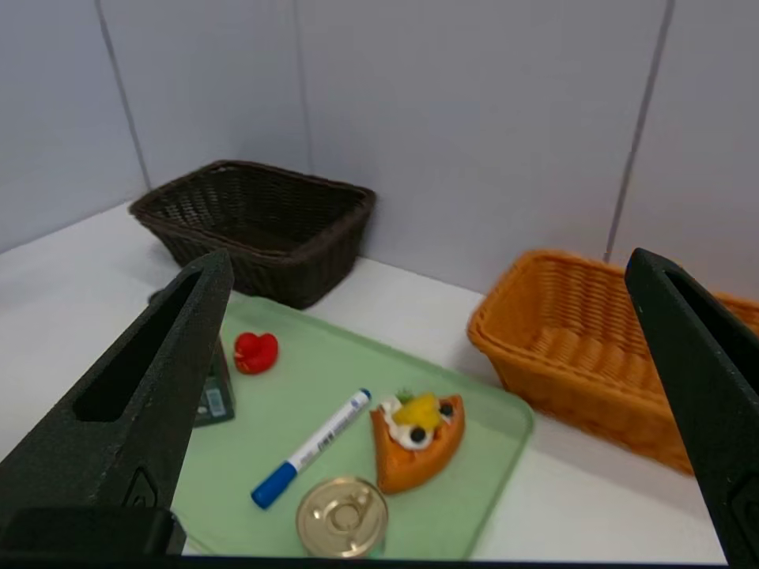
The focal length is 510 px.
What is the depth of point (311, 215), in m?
0.731
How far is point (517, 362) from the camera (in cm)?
42.7
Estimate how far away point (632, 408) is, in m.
0.387
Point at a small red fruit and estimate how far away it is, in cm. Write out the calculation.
Location: (256, 352)
Opposite edges: (256, 333), (256, 374)
Size in the image = 374 - 333 = 41 px
Real size: about 4.2 cm
Depth = focal length * real size / size in the image = 510 * 4.2 / 41 = 52.2 cm
